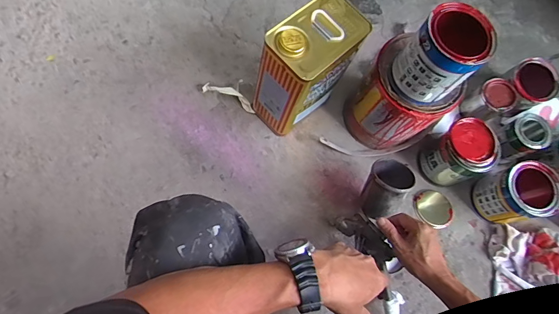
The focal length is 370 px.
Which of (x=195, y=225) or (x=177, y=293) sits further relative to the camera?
(x=195, y=225)

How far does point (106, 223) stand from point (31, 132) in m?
0.26

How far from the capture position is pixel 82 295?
0.71 m

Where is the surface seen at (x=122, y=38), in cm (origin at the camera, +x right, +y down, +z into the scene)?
(-35.5, -26.9, 83.1)

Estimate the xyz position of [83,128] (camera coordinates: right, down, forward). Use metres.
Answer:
(-0.420, -0.061, 0.791)

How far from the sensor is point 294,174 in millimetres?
777

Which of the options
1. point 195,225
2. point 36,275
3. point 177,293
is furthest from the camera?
point 36,275

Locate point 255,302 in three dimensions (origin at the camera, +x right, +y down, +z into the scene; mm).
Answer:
(-24, 144, 366)

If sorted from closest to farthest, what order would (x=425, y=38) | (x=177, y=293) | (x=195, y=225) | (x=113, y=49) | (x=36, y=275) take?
(x=177, y=293) → (x=195, y=225) → (x=425, y=38) → (x=36, y=275) → (x=113, y=49)

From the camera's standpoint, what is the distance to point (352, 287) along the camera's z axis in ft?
1.31

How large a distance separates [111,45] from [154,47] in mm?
97

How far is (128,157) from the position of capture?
0.78m

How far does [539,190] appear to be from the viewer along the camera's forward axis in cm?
68.5

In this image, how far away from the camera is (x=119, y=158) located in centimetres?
78.0

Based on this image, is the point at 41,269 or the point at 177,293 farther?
the point at 41,269

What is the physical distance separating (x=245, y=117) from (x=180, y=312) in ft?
1.66

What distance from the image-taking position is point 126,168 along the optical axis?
77.7 centimetres

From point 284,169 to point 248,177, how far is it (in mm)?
77

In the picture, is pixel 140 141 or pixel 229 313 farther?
pixel 140 141

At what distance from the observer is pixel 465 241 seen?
2.474 ft

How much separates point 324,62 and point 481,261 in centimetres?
51.3

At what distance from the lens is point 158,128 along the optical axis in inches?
31.24

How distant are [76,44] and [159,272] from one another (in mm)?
665
